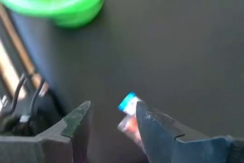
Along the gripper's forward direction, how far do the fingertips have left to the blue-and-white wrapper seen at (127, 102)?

~163 millimeters

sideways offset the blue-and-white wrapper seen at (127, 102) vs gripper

Right: 40 millimeters

